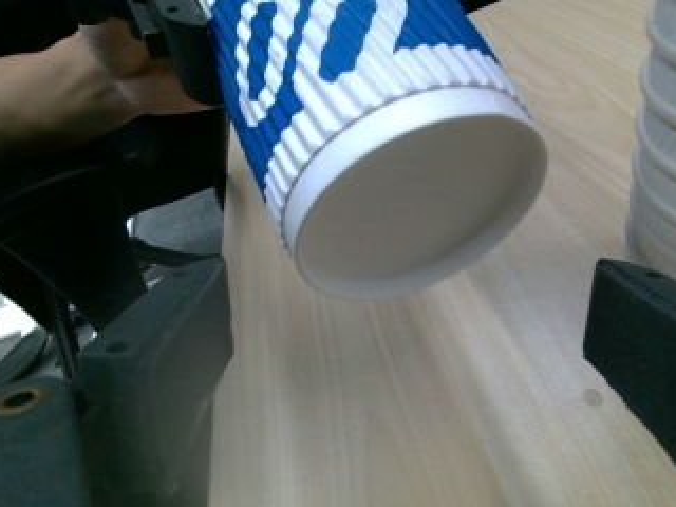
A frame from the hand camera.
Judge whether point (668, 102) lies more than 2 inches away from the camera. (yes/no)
yes
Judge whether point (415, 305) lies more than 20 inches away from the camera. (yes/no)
no
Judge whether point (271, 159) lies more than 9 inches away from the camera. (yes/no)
no
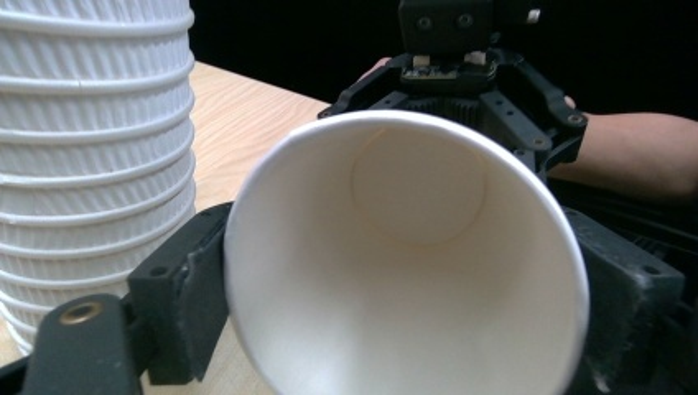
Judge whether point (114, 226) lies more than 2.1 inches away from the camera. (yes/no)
yes
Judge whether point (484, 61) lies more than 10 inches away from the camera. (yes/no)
no
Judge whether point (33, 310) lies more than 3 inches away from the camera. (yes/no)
yes
